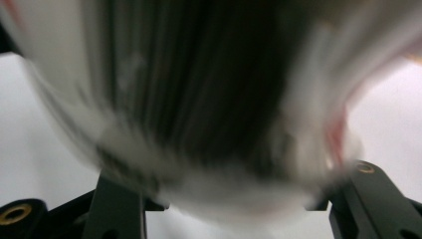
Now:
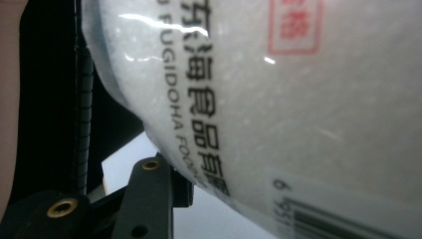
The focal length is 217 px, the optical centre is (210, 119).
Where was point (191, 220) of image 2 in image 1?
[42, 151]
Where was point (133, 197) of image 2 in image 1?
on the gripper
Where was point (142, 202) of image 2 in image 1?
on the gripper
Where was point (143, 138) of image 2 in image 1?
[16, 57]
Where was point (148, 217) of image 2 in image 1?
on the gripper
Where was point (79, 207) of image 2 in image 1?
on the gripper
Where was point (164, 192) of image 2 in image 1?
on the gripper
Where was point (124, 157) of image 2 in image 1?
out of view
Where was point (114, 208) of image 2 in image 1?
on the gripper
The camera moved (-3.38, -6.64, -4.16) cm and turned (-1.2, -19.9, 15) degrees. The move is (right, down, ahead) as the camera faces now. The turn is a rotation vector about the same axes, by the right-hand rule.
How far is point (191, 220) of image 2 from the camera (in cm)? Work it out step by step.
In image 1: (42, 151)
Lens distortion: small
Corrected for the turn = (42, 151) rotated by (1.2, 19.9, -15) degrees = (150, 168)
Shift in y = 168 - 220 = -52 px
Pixels from centre = 168 - 119 = 49 px
Depth = (focal length * move down - pixels from centre * move ahead) / shift = (217 * (-6.64) - 49 * (-4.16)) / (-52) = (-1440.88 - (-203.84)) / (-52) = -1237.04 / (-52) = 23.8 cm
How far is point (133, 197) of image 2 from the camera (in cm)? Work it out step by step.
In image 1: it moves with the camera, so can't triangulate
Depth by eye: about 7.1 cm
